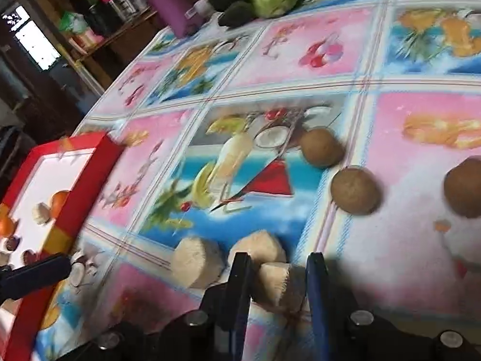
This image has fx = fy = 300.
| the brown round fruit located at (320, 147) depth | 5.7 inches |
| distance from the brown ball located at (470, 186) to the brown round fruit located at (320, 147) | 2.9 inches |
| the brown ball located at (470, 186) depth (from camera) | 3.9 inches |
| the brown round fruit located at (320, 147) grasp width | 0.7 inches |
